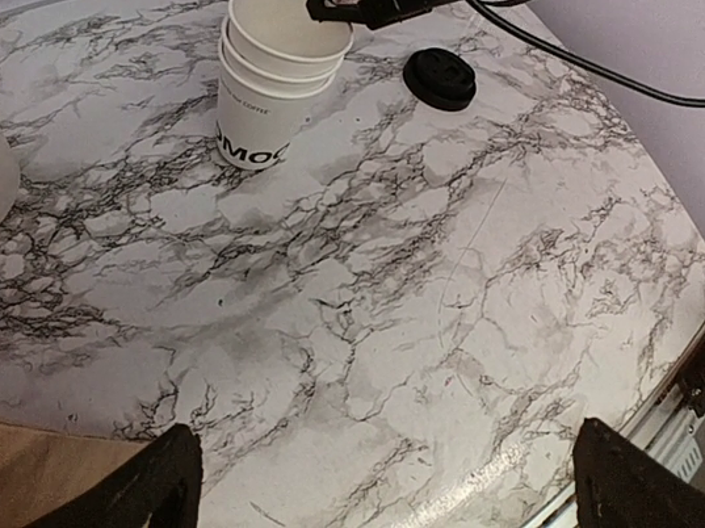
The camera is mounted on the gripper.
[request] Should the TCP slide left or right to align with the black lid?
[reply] Right
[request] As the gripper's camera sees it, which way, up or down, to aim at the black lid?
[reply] Up
